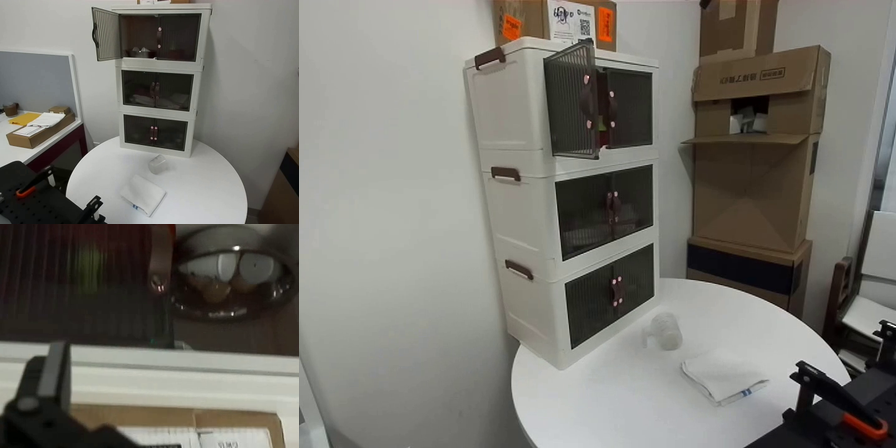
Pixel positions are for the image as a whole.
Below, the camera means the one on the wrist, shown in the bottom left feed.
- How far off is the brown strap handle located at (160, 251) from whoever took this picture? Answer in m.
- I'd estimate 0.439 metres.
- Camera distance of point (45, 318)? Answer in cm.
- I'd say 39.7 centimetres.
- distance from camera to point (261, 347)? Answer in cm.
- It's 71.3 centimetres away.
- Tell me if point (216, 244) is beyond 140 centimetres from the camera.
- Nope
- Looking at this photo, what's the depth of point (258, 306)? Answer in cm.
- Roughly 68.5 centimetres.
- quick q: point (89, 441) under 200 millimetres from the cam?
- Yep
